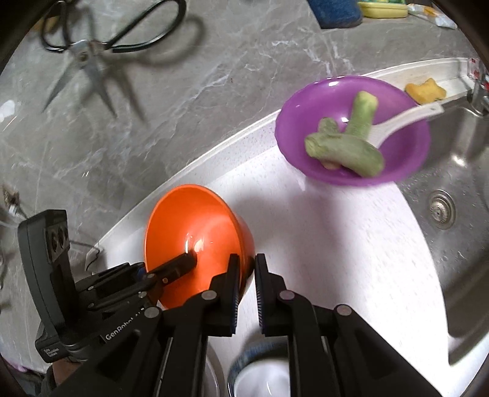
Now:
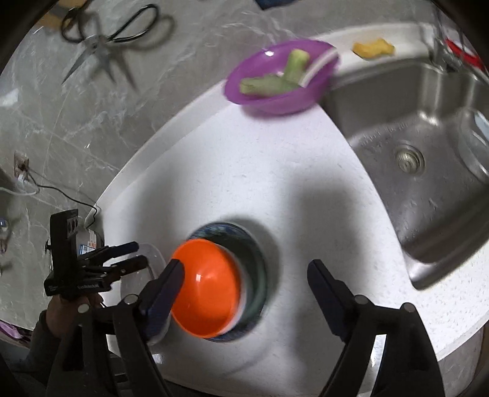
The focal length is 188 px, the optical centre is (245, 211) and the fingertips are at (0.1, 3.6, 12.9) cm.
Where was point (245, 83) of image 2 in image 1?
[316, 142]
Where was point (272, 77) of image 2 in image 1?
[348, 135]
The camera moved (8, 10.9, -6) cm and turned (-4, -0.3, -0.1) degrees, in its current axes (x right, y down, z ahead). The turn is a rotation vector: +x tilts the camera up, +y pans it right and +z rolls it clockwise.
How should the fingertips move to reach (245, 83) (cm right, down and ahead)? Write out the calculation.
Same point in image 1: (316, 142)
Lens distortion: too large to triangulate
Depth ≈ 23.5 cm
Right of the camera ≈ 0.0 cm
Down from the camera ≈ -19.4 cm
Offset = (right, down, depth) − fingertips = (0.0, -19.4, 23.5) − (0.1, 3.6, 12.9) = (-0.1, -23.0, 10.6) cm
Between the fingers? no
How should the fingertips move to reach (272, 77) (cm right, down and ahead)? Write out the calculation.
Same point in image 1: (348, 135)
Lens distortion: too large to triangulate
Depth ≈ 22.9 cm
Right of the camera ≈ 4.1 cm
Down from the camera ≈ -20.4 cm
Offset = (right, down, depth) − fingertips = (4.1, -20.4, 22.9) − (0.1, 3.6, 12.9) = (4.0, -24.0, 10.0) cm
Between the fingers? no
